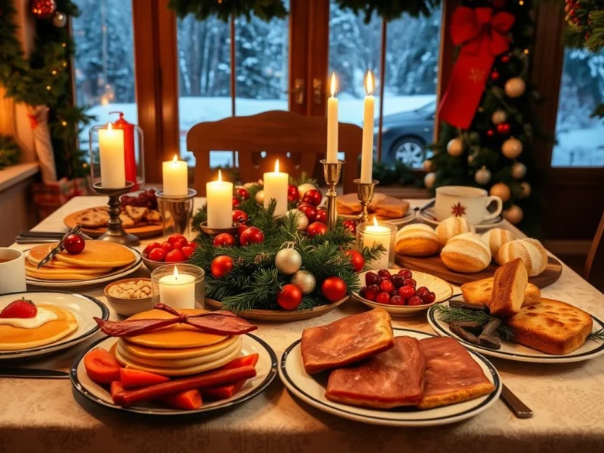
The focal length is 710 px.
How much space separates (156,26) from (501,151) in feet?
5.43

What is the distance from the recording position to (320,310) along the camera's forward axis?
1.20 meters

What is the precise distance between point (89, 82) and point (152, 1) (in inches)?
19.6

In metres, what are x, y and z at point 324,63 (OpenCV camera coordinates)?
(0.11, -0.77, 3.34)

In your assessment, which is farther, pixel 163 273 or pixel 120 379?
pixel 163 273

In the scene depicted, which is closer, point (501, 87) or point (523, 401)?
point (523, 401)

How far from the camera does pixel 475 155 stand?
3027 mm

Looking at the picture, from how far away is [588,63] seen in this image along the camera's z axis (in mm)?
3440

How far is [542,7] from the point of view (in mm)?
3249

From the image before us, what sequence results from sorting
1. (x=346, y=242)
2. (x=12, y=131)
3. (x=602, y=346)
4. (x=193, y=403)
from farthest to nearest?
(x=12, y=131) > (x=346, y=242) > (x=602, y=346) > (x=193, y=403)

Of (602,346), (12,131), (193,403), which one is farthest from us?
(12,131)

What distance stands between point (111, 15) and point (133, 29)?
124mm

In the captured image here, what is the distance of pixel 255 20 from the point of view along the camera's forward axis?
10.8 feet

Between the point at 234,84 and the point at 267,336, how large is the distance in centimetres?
239

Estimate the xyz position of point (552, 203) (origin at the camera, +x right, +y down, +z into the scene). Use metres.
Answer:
(1.24, -0.12, 3.57)

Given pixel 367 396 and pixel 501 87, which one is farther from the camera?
pixel 501 87

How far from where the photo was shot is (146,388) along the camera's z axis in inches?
34.2

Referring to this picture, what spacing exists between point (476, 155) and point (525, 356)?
2.08 metres

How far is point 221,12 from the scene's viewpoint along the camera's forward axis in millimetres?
3042

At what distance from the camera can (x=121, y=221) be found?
5.47ft

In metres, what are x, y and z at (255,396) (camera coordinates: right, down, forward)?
(-0.06, 0.23, 0.94)

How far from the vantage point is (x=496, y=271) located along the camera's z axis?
120 centimetres

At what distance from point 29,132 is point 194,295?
85.2 inches
